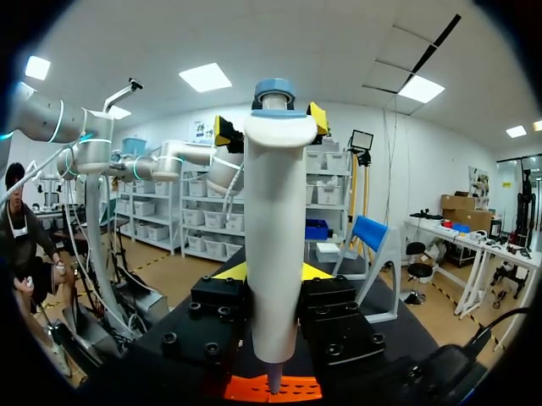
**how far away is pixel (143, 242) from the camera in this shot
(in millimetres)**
Looks like 2744 mm.

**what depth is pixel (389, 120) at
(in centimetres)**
Pixel (389, 120) sits about 241.1 cm away.

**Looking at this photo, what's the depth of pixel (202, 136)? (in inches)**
About 114.5 in from the camera.

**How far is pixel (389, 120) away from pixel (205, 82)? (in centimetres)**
My estimate is 302.3 cm.

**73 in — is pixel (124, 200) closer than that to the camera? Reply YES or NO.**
NO

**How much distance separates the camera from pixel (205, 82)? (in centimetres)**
Looks like 202.8 cm.

